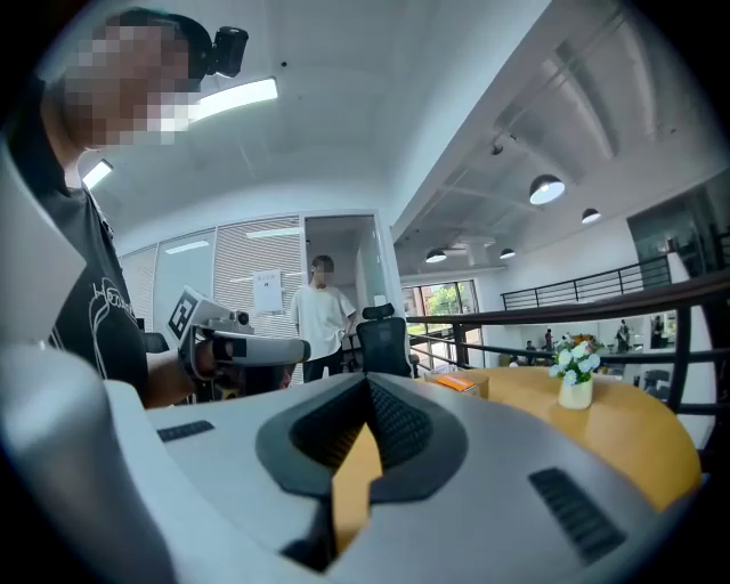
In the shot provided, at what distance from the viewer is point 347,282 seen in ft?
11.29

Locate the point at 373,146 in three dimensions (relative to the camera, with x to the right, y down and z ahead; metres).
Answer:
(0.085, -1.801, 1.821)

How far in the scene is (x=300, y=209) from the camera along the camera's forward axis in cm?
157.5

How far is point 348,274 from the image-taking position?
3354 mm

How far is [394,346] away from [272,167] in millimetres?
2292

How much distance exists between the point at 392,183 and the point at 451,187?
152.8 centimetres

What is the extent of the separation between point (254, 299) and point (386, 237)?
4.591 ft

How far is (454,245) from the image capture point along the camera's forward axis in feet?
11.34

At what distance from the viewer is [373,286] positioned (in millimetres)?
2021

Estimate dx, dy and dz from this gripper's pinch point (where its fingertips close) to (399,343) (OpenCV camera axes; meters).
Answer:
(0.292, 0.429, 1.327)

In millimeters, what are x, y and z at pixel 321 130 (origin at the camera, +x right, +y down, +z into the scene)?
(-517, -1782, 1503)

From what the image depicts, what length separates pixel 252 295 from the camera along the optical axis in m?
1.41

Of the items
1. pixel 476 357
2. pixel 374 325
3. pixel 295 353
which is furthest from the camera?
pixel 476 357

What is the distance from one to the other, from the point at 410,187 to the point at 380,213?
49.8 centimetres

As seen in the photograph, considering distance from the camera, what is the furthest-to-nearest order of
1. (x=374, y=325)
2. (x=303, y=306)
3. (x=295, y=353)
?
(x=374, y=325)
(x=303, y=306)
(x=295, y=353)

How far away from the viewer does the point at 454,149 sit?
787 millimetres

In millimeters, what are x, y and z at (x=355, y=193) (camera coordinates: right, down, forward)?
(-124, -1018, 1705)

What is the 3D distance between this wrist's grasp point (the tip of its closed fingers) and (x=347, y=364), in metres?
1.23

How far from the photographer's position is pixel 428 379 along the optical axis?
0.47m

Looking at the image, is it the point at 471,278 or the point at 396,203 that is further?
the point at 471,278

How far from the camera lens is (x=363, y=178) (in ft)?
5.72

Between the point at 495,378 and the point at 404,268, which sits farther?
the point at 404,268

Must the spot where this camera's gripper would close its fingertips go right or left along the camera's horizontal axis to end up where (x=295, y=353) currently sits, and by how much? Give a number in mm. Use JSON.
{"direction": "left", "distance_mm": 58}

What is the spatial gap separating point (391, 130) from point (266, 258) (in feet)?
5.92

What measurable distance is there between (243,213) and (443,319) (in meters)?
2.09

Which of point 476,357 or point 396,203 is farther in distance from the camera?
point 476,357

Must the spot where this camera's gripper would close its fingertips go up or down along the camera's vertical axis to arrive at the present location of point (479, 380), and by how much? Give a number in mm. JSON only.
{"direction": "down", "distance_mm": 191}
